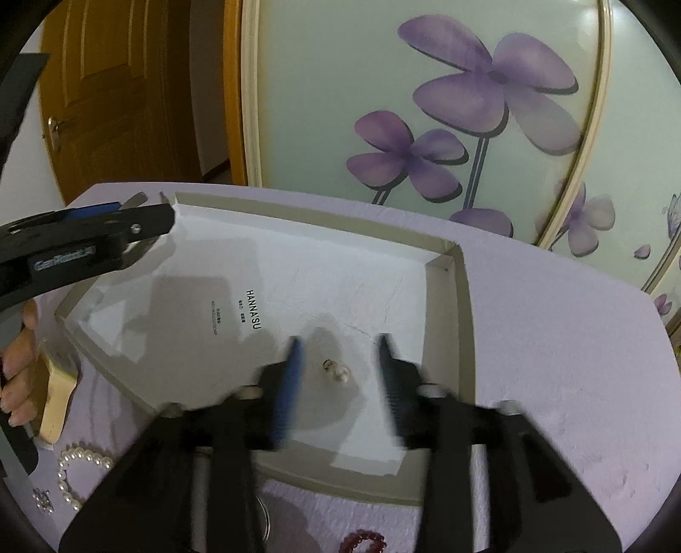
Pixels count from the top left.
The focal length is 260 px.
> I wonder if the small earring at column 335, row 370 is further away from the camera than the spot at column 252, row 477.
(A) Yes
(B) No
A
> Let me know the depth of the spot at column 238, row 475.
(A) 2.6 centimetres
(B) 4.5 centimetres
B
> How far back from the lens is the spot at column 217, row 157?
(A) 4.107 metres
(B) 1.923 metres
B
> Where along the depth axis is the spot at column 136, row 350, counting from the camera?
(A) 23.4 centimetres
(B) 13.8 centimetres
B
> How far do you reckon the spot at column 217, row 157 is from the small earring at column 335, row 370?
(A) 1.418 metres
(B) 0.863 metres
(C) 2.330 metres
C
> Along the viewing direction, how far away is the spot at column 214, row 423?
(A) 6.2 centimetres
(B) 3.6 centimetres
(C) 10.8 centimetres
A
